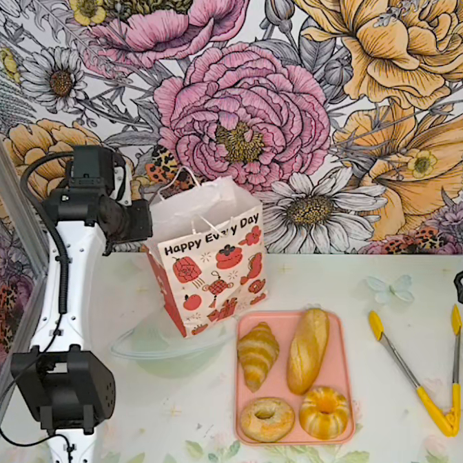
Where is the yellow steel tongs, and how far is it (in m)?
(450, 422), 0.945 m
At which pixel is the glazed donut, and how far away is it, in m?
(262, 419), 0.933 m
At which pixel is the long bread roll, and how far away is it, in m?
(311, 335), 1.043 m
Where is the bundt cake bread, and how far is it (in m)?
(324, 412), 0.944 m
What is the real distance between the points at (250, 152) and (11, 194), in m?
0.513
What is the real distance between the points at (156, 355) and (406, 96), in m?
0.700
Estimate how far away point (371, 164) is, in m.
1.082
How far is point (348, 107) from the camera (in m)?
0.987
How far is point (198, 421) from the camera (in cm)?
96.8
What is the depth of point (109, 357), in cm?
106.6
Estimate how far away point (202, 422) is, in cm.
96.6
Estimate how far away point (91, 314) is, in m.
0.672
